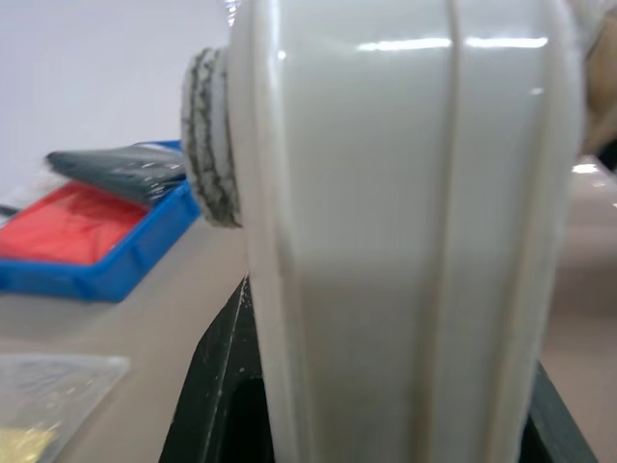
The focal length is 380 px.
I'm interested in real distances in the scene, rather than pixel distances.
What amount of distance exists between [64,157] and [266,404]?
0.608m

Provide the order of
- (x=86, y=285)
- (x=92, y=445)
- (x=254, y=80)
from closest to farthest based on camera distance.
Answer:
(x=254, y=80) → (x=92, y=445) → (x=86, y=285)

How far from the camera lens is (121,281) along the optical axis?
18.40 inches

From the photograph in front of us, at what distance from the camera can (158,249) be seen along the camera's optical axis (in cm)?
52.5

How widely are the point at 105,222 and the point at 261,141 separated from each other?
55.6 cm

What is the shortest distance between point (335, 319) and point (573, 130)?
0.147 feet

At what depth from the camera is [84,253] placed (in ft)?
1.615

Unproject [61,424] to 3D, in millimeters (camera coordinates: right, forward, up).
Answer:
(-219, 330, -170)

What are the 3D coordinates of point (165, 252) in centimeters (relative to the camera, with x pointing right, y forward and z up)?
(-20.4, 53.8, -2.7)

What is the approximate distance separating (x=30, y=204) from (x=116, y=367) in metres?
0.383

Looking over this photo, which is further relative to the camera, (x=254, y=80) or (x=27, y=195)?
(x=27, y=195)

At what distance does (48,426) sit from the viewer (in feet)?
1.084

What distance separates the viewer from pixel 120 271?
466 mm

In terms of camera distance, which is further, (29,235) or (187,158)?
(29,235)

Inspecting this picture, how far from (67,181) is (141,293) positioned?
0.871 feet

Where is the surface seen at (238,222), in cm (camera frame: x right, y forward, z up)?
(-1.2, 6.3, 0.2)

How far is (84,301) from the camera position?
1.592ft

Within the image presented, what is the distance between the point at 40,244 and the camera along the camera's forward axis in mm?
509

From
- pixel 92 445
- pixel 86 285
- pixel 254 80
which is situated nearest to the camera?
pixel 254 80

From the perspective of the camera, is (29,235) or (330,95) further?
(29,235)

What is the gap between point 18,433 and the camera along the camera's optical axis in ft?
1.080

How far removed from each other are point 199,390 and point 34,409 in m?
0.399

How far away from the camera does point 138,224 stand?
1.600 ft
